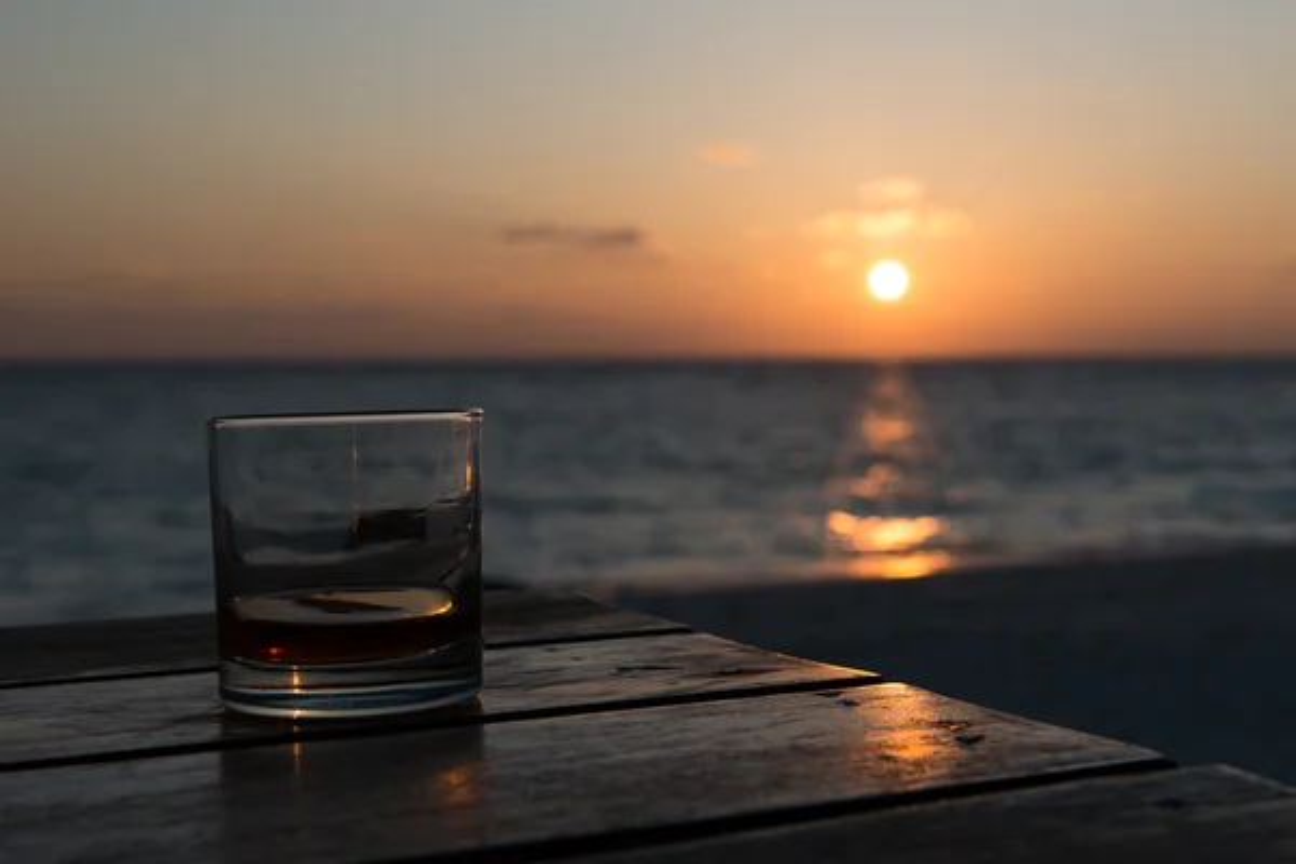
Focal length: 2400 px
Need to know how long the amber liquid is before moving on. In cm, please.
Approx. 7.7 cm

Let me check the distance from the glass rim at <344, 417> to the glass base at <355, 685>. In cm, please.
Approx. 8.0 cm

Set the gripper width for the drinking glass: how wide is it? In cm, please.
Approx. 8.0 cm

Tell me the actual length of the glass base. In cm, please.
Approx. 7.8 cm

